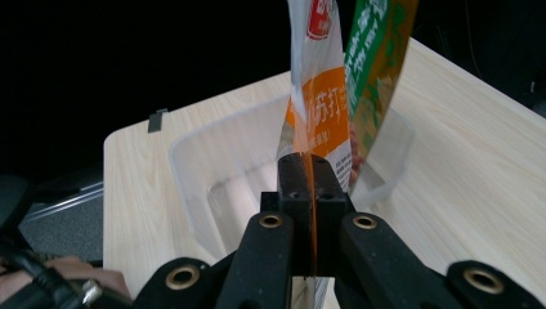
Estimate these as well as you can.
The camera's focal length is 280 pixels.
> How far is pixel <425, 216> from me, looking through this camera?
12.4 inches.
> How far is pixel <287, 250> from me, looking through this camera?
2.4 inches.
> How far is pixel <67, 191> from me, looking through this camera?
48.3 inches.
